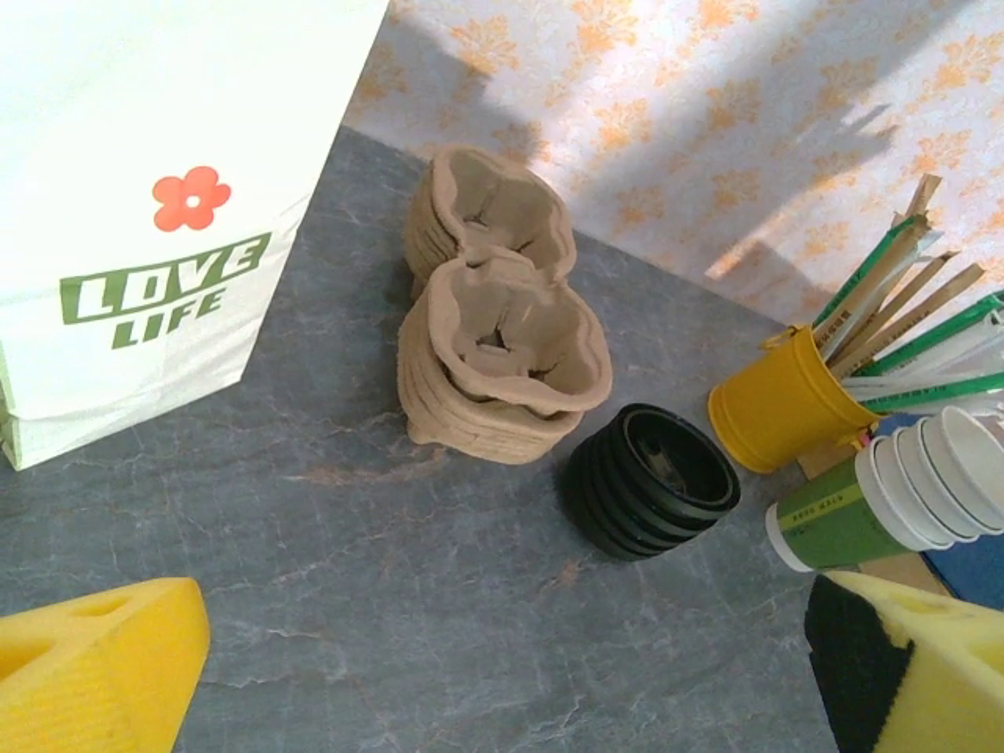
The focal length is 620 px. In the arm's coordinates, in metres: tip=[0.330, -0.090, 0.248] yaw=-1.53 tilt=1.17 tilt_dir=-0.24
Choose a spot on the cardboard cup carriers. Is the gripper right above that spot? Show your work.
Cardboard cup carriers: at (502, 336)
Where the gripper would land: (205, 747)
Error right in the picture ≈ 0.107 m
Error up in the picture ≈ 0.223 m
Picture right, in the arm's axes = (cos(yaw), sin(yaw)) = (cos(-1.53), sin(-1.53)) = (0.041, -0.999)
Picture up, in the arm's axes = (-sin(yaw), cos(yaw)) = (0.999, 0.041)
Move = error right · picture right + error up · picture up = 0.107 · (0.041, -0.999) + 0.223 · (0.999, 0.041) = (0.227, -0.098) m
Goal = tip + move = (0.330, -0.090) + (0.227, -0.098) = (0.557, -0.188) m
Distance to move = √(0.227² + (-0.098)²) = 0.247 m
Lined up (within 0.02 m)? 0.247 ≥ 0.02, so no
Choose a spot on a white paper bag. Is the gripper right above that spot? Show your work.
White paper bag: at (143, 189)
Where the gripper would land: (205, 747)
Error right in the picture ≈ -0.081 m
Error up in the picture ≈ 0.123 m
Picture right, in the arm's axes = (cos(yaw), sin(yaw)) = (cos(-1.53), sin(-1.53)) = (0.041, -0.999)
Picture up, in the arm's axes = (-sin(yaw), cos(yaw)) = (0.999, 0.041)
Move = error right · picture right + error up · picture up = -0.081 · (0.041, -0.999) + 0.123 · (0.999, 0.041) = (0.120, 0.086) m
Goal = tip + move = (0.330, -0.090) + (0.120, 0.086) = (0.450, -0.004) m
Distance to move = √(0.120² + 0.086²) = 0.148 m
Lined up (within 0.02 m)? 0.148 ≥ 0.02, so no
